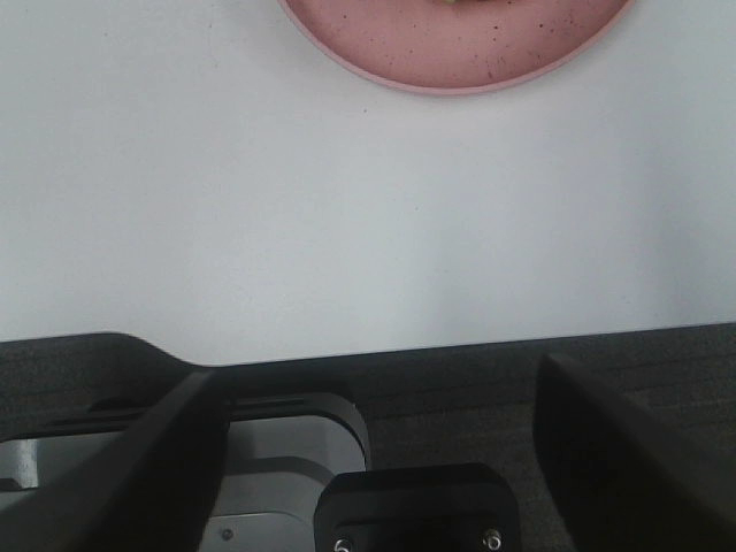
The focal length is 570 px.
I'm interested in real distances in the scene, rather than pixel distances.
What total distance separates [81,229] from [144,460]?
27.8 centimetres

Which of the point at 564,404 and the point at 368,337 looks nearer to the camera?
the point at 564,404

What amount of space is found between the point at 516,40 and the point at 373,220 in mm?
124

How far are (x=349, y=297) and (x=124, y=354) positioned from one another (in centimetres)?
13.3

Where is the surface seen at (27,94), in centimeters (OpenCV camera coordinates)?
(-19.3, -9.0, 32.8)

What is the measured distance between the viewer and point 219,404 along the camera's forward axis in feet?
0.381

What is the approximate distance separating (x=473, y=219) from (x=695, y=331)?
0.135 meters

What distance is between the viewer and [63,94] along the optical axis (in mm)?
327

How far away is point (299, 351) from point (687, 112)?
0.246m

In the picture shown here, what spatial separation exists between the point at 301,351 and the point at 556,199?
0.532 ft

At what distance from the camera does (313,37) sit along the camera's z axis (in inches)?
11.67

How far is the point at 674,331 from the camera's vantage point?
31.3 centimetres

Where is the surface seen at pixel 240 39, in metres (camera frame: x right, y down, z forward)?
(-0.071, -0.120, 0.323)

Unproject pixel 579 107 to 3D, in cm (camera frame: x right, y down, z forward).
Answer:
(11.4, -8.0, 31.4)

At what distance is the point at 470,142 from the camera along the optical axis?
1.038ft

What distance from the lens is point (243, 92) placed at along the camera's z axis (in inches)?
12.69

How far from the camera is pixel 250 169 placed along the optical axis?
322mm

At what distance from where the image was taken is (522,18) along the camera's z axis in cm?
31.3

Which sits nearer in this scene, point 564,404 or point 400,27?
point 564,404

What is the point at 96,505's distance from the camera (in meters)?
0.072

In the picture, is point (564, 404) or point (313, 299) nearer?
point (564, 404)
